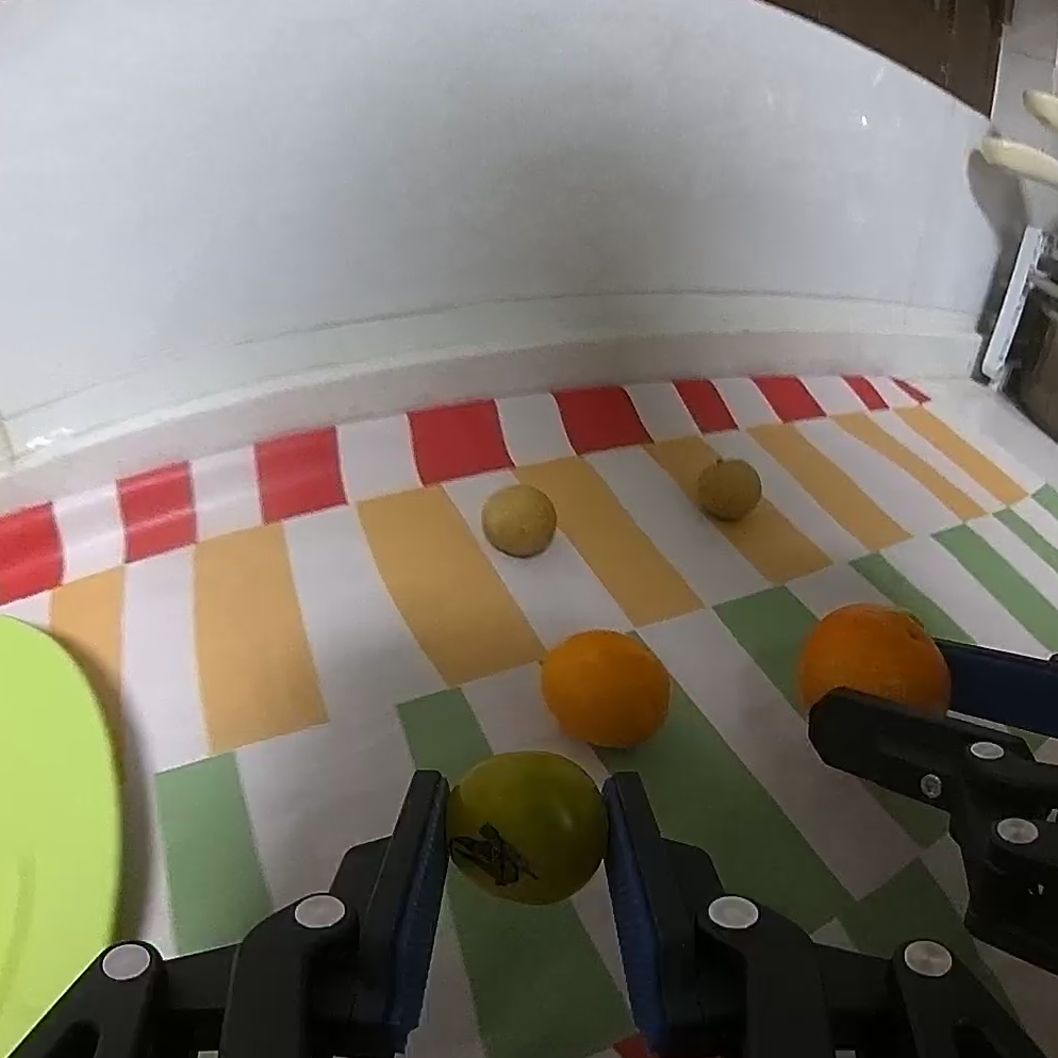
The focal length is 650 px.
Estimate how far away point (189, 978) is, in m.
0.07
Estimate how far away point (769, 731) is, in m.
0.19
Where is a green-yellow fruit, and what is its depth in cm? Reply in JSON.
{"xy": [528, 828], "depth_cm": 10.7}
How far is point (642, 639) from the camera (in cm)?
21.9
